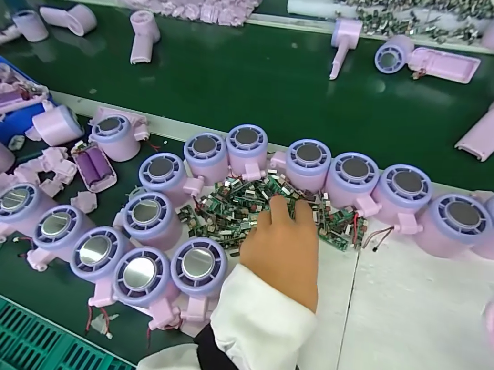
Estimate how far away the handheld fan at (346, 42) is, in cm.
55.8
